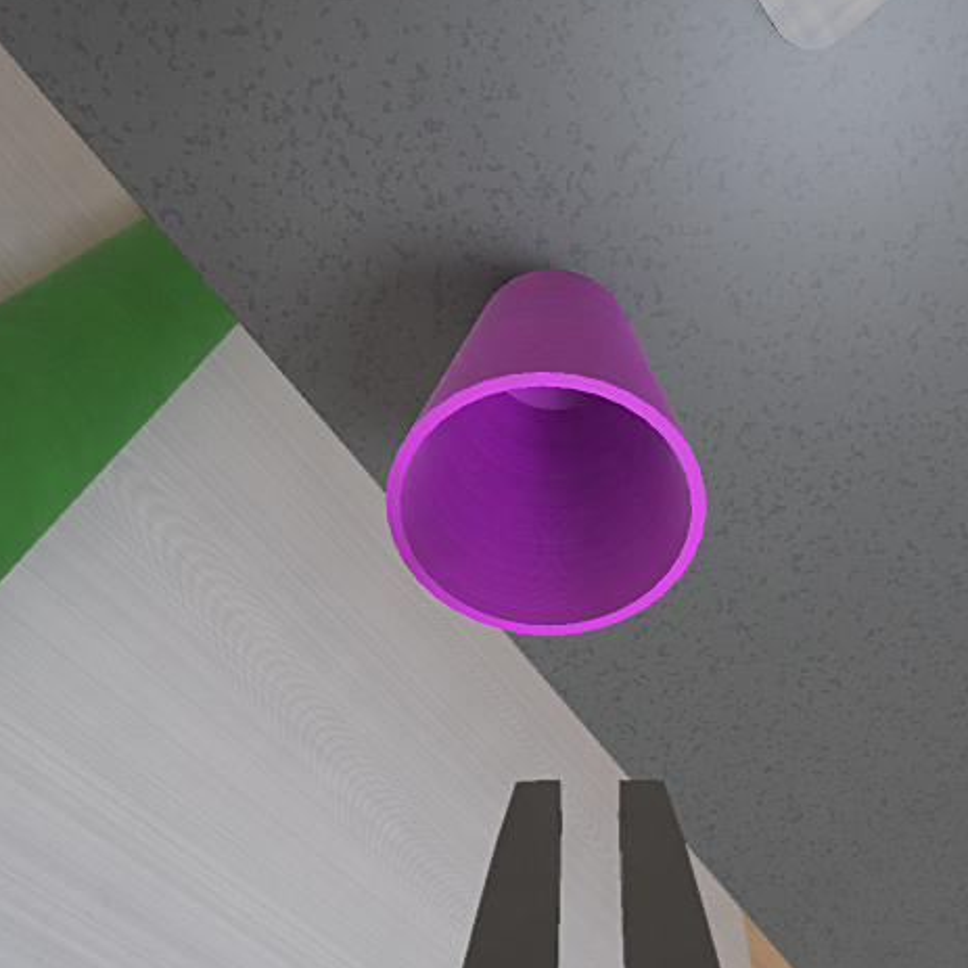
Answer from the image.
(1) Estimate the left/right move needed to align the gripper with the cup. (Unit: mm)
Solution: Maybe 12 millimeters to the left.
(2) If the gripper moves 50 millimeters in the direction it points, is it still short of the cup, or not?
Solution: Yep
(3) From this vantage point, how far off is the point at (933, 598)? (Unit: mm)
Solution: Approximately 317 millimeters.
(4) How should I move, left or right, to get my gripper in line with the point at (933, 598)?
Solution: Confirmed: right.
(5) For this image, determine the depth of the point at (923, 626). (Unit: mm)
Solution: Around 325 millimeters.
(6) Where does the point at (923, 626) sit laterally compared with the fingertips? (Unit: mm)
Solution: 135 millimeters to the right to line up with the point at (923, 626).
